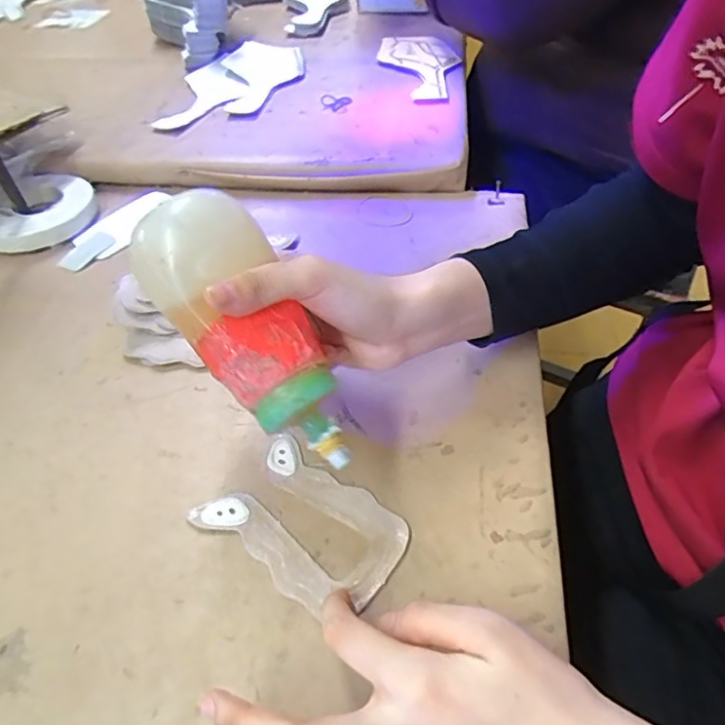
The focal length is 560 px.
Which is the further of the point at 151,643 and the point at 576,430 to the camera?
the point at 576,430

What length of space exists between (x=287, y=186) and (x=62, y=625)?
40.5 centimetres

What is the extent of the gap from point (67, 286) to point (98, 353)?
101mm

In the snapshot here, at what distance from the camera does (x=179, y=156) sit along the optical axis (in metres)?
0.552

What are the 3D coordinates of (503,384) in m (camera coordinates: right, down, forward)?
(0.095, 0.015, 0.377)

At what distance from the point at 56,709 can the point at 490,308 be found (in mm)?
309

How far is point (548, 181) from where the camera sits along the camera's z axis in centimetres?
64.4

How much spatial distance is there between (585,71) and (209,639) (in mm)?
622

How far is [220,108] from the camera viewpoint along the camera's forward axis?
607 millimetres

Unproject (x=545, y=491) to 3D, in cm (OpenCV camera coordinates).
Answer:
(10.6, 7.5, 32.5)

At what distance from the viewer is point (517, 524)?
12.29 inches

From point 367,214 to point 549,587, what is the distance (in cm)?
35.4

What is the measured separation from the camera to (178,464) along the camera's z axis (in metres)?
0.352

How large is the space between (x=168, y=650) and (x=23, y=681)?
0.070 metres

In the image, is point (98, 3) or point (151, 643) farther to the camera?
point (98, 3)

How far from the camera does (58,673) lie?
27.7cm

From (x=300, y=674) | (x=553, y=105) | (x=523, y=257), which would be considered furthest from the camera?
(x=553, y=105)

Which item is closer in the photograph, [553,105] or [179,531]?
[179,531]

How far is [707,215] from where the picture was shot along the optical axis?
1.038 ft

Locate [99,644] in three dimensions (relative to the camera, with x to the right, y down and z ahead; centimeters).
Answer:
(-13.4, 14.4, 28.5)

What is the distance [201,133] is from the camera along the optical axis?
0.574m

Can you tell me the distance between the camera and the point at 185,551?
0.315m

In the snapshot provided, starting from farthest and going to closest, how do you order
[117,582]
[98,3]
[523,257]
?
1. [98,3]
2. [523,257]
3. [117,582]
